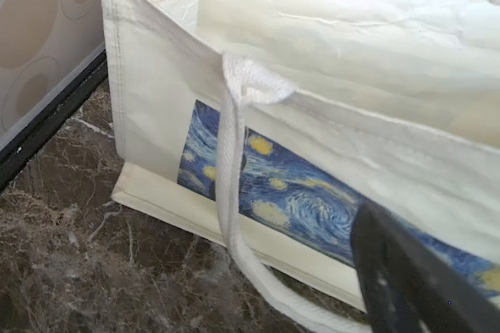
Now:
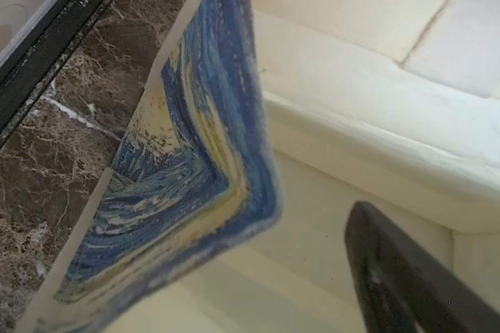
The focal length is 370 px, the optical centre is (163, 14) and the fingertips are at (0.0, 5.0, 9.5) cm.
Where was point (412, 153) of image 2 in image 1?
[316, 32]
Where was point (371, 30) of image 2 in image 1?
out of view
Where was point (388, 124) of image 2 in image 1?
[289, 3]
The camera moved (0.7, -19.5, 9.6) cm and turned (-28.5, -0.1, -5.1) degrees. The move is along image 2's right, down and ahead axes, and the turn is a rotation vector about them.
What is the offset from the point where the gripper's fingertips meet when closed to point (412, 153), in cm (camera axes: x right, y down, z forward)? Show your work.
In image 1: (316, 32)
Lens distortion: small
With the camera's turn undone = (316, 32) rotated by (28.5, 0.1, 5.1) degrees = (338, -148)
Parallax in y = -148 - 153 = -301 px
Pixels from centre = -148 - 14 = -162 px
Depth = (focal length * move down - pixels from centre * move ahead) / parallax = (370 * (-19.5) - (-162) * 9.6) / (-301) = (-7215 - (-1555.2)) / (-301) = -5659.8 / (-301) = 18.8 cm
Right of the camera ≈ 12.7 cm
Down from the camera ≈ 6.6 cm
From the fingertips = (right, down, depth) - fingertips = (12.7, 6.6, 18.8) - (0.0, 5.0, 9.5) = (12.7, 1.6, 9.3) cm
If I closed now, would that point be between the fingertips? no
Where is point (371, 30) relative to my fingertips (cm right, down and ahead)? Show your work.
In image 1: out of view, so can't triangulate
Depth by eye ≈ 13.7 cm
Right of the camera = (x - centre x) * depth / focal length = (371 - 163) * 13.7 / 370 = 7.7 cm
Down from the camera = (y - centre y) * depth / focal length = (30 - 14) * 13.7 / 370 = 0.6 cm
From the fingertips = (right, down, depth) - fingertips = (7.7, 0.6, 13.7) - (0.0, 5.0, 9.5) = (7.7, -4.4, 4.2) cm
If I closed now, would that point be between the fingertips? no
